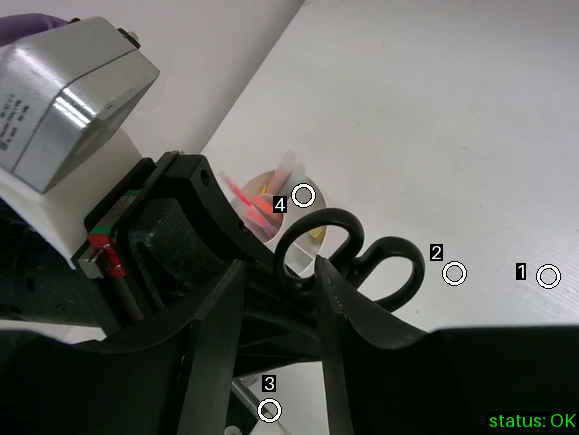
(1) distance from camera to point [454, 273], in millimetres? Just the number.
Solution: 412
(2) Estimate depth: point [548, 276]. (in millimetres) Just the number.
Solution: 371
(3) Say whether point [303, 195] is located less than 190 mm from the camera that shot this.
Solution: no
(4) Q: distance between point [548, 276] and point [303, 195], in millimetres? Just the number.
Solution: 277
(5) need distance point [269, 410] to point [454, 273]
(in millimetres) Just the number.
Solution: 290
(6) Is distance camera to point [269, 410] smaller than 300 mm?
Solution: no
